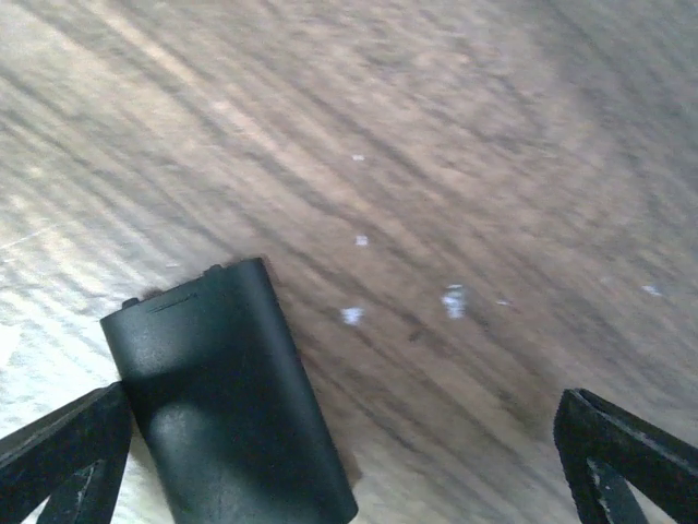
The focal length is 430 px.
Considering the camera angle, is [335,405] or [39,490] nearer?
[39,490]

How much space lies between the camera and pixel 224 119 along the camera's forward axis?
96mm

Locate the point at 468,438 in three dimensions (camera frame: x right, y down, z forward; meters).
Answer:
(0.029, 0.042, 0.101)

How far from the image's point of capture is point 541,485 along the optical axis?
10.1 centimetres

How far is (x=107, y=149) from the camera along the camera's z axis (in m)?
0.10

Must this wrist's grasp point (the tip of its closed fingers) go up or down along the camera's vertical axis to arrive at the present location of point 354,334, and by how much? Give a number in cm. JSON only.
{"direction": "up", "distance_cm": 1.8}

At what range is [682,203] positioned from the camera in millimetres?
98

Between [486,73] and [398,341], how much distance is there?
0.06 m

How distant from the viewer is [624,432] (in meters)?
0.07

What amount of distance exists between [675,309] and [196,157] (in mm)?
117

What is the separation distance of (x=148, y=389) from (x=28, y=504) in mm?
30

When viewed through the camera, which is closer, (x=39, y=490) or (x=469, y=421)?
(x=39, y=490)

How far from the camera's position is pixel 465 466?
101mm

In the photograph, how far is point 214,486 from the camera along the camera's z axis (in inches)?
3.58

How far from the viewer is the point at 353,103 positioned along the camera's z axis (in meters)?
0.10

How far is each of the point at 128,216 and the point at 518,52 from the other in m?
0.10

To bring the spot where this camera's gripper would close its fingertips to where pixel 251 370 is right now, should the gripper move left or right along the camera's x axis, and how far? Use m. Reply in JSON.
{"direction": "left", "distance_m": 0.022}

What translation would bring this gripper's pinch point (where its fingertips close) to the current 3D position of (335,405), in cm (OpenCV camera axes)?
(-0.4, -0.1, 0.5)

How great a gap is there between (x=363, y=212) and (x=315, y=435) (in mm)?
50

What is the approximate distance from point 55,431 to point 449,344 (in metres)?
0.08

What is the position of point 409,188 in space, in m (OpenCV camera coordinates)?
(0.014, -0.017, 0.097)

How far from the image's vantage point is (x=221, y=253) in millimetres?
98

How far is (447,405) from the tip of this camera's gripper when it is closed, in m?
0.02

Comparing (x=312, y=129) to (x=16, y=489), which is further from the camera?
(x=312, y=129)

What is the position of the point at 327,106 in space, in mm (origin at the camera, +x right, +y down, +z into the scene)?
(-4, -35, 96)
